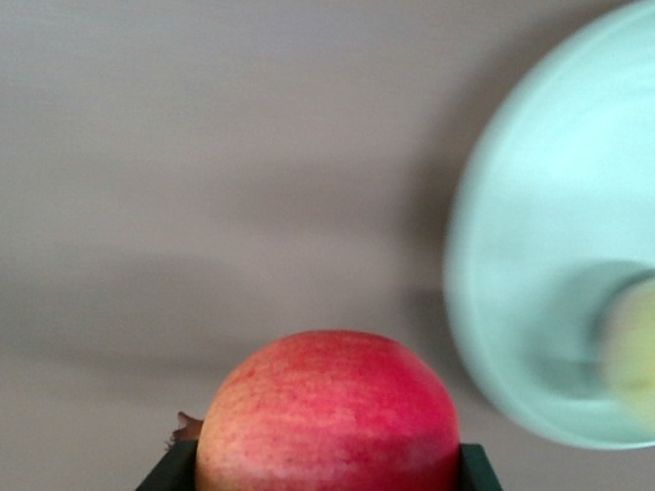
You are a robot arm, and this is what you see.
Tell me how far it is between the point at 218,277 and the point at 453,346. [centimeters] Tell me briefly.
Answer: About 12.7 cm, straight-line.
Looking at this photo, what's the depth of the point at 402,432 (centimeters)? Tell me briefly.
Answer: Its depth is about 12.7 cm.
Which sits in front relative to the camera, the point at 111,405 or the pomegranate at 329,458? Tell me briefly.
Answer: The pomegranate at 329,458 is closer to the camera.
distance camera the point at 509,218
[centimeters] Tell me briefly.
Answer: 24.4 cm.
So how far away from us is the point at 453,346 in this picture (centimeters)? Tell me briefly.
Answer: About 26.7 cm.
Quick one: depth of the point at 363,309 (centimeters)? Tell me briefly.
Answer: I'd say 25.8 cm.
